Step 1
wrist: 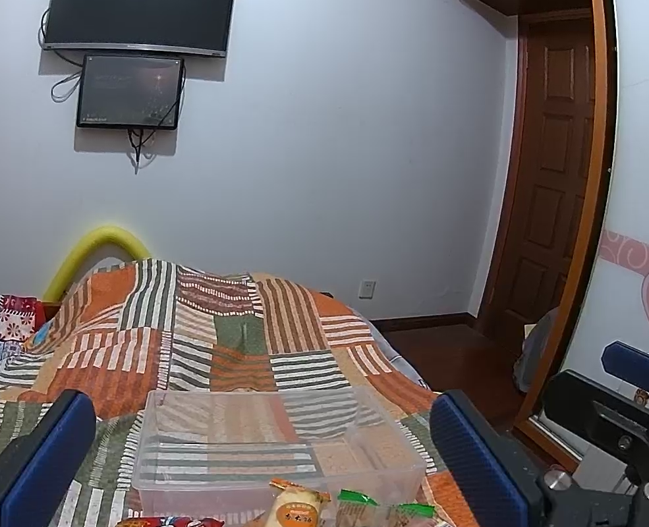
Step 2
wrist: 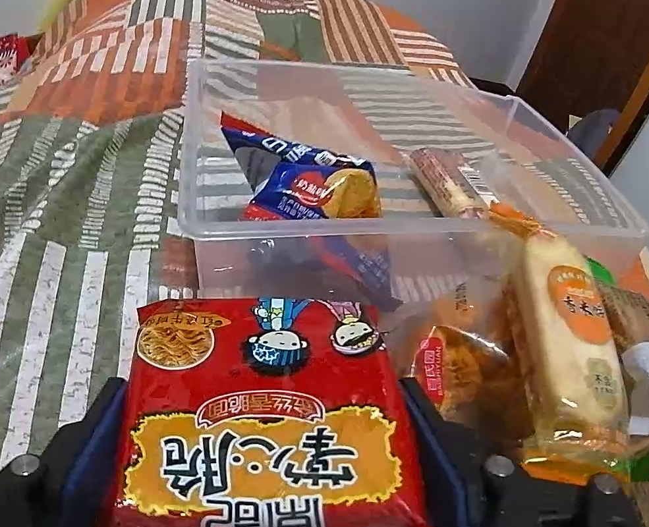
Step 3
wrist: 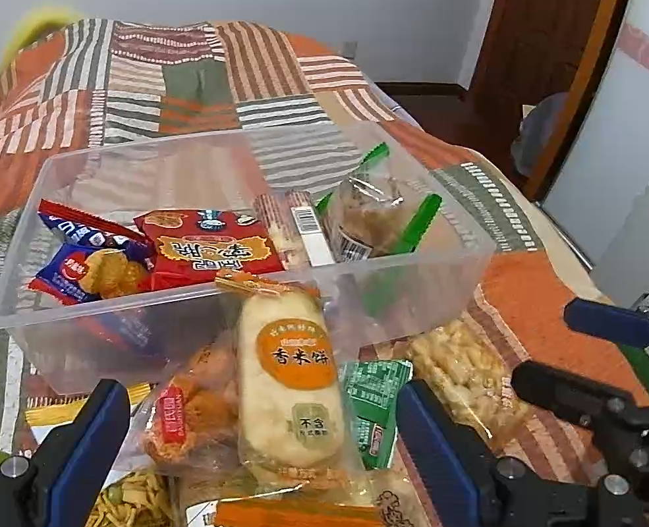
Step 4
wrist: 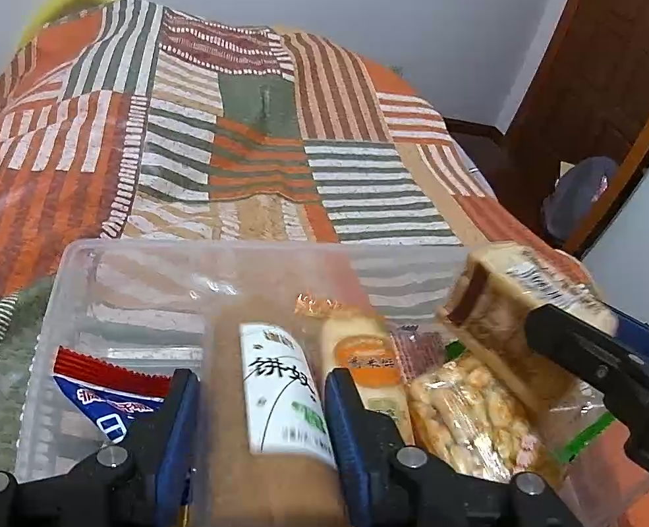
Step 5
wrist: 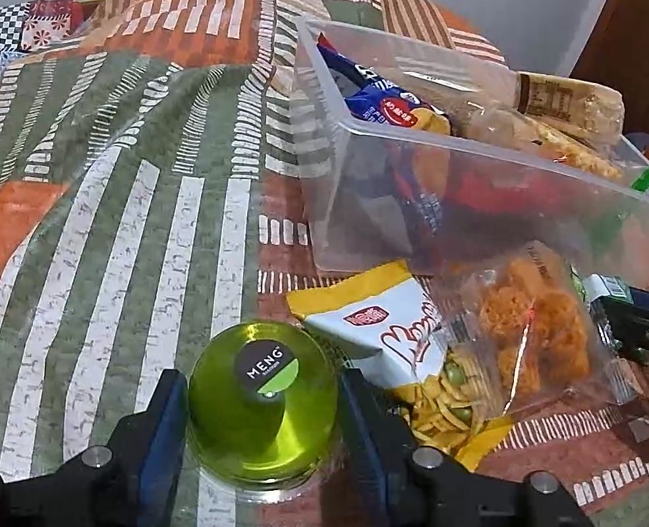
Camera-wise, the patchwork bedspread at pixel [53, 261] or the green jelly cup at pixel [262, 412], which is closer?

The green jelly cup

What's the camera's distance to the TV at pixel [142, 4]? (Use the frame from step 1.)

120cm

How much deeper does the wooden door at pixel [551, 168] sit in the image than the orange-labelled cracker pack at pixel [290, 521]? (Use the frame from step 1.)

170cm

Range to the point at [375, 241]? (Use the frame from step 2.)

14cm

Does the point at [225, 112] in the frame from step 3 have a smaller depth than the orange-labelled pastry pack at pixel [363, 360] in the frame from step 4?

No

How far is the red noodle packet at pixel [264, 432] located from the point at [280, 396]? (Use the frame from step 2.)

1cm

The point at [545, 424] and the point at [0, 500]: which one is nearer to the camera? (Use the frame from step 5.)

The point at [0, 500]

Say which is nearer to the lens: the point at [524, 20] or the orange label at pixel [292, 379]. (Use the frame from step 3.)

The orange label at pixel [292, 379]

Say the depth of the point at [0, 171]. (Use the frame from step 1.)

118cm

